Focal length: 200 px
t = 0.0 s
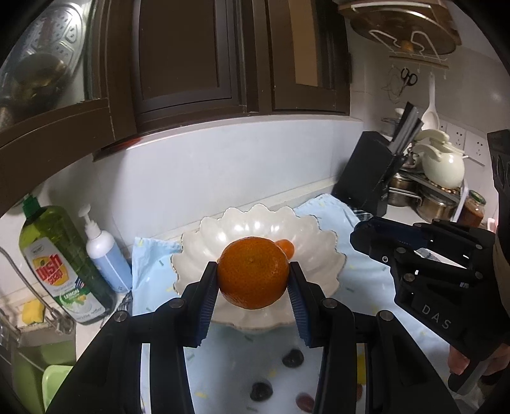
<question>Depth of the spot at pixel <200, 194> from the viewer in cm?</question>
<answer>38.8</answer>
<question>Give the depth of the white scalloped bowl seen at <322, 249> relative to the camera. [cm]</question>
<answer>34.2</answer>
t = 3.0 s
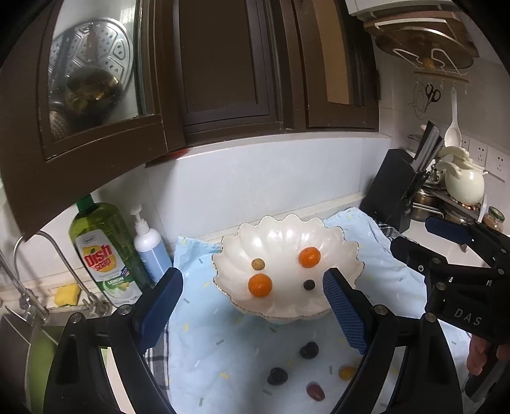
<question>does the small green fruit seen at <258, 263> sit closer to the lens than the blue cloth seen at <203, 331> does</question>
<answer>No</answer>
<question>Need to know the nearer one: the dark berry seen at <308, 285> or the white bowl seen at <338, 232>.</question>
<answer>dark berry</answer>
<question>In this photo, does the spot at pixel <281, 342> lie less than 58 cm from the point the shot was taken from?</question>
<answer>Yes</answer>
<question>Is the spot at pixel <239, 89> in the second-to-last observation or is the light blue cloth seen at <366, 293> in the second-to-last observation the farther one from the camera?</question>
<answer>spot at pixel <239, 89> in the second-to-last observation</answer>
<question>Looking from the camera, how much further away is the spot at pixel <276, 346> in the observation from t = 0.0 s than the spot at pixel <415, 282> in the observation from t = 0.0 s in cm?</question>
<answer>16.1</answer>
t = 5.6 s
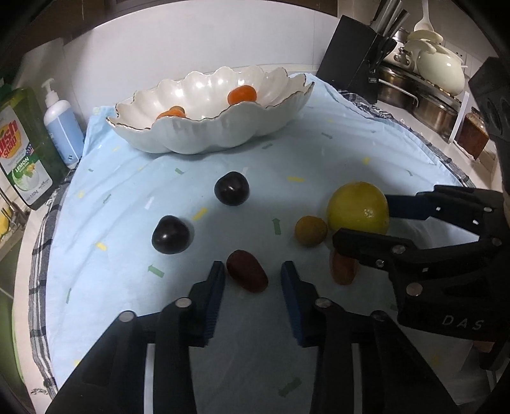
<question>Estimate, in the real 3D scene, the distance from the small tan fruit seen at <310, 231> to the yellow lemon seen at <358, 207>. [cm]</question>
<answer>3.7</answer>
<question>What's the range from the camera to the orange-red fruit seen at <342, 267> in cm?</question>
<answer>11.7</answer>
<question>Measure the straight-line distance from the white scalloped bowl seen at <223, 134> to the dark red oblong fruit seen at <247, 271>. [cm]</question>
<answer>12.5</answer>
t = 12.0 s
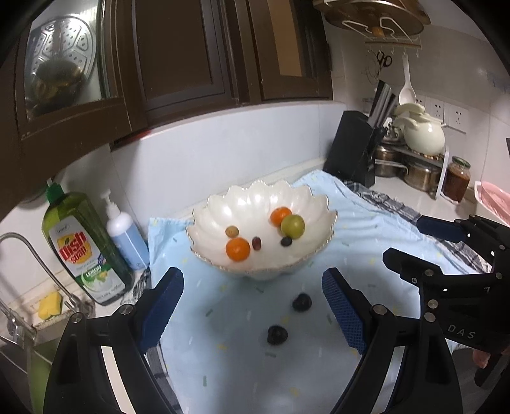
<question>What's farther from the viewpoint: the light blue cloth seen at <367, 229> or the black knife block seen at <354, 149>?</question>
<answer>black knife block</answer>
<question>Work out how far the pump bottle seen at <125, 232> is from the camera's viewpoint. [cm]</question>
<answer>31.0</answer>
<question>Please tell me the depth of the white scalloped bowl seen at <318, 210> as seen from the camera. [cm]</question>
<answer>39.2</answer>
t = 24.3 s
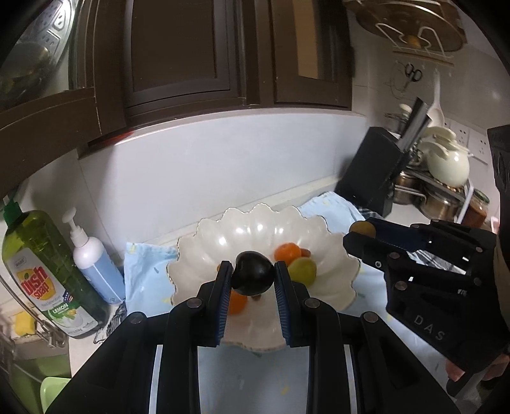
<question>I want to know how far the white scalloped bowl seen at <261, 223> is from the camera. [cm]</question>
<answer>39.2</answer>
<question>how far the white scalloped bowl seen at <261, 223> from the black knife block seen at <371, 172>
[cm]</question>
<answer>30.9</answer>
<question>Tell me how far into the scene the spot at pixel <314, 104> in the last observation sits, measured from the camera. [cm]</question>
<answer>47.5</answer>
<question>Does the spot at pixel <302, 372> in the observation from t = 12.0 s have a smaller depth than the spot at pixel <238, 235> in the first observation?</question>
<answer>Yes</answer>
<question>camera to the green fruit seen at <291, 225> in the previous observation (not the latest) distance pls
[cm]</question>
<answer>36.6</answer>
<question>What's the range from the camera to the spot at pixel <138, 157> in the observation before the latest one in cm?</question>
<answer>33.4</answer>
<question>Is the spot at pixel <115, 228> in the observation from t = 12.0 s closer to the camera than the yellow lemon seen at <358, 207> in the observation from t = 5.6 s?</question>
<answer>No</answer>
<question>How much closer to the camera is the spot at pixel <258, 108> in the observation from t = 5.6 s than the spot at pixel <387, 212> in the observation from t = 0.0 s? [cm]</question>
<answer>35.9</answer>
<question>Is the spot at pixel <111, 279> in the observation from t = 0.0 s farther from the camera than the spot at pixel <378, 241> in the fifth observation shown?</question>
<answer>Yes</answer>
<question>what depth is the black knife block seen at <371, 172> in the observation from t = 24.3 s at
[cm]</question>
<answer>42.0</answer>
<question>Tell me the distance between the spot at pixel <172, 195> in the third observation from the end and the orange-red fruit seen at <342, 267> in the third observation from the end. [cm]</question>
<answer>15.6</answer>
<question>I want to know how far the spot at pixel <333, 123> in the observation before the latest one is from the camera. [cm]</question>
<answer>61.3</answer>
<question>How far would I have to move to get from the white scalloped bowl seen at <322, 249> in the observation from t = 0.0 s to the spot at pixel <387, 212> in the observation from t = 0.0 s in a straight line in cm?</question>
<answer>34.8</answer>
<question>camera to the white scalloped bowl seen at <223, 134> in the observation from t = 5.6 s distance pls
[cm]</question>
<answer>17.0</answer>
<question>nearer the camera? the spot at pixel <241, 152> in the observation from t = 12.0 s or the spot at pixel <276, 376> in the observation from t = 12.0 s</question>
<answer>spot at pixel <276, 376> in the observation from t = 12.0 s</answer>
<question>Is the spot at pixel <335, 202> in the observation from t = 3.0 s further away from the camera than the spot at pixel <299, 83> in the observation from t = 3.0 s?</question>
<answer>Yes</answer>
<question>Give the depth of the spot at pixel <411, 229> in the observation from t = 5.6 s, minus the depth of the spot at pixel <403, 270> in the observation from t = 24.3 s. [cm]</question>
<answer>5.7</answer>
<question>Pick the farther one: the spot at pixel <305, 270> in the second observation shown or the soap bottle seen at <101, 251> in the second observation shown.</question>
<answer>spot at pixel <305, 270> in the second observation shown</answer>
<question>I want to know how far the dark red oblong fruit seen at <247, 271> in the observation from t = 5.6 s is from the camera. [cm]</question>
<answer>11.7</answer>
